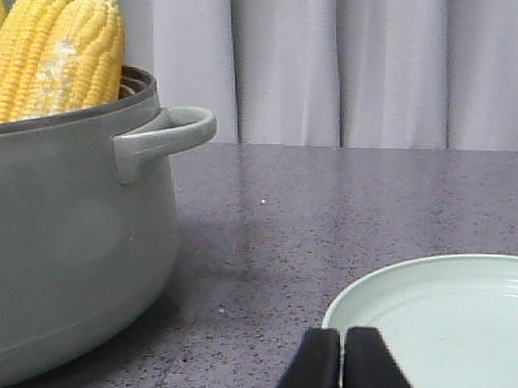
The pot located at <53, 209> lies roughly 21.6 centimeters from the fingertips.
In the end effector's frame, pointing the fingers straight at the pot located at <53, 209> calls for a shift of 12.7 centimeters to the left and 3.0 centimeters down.
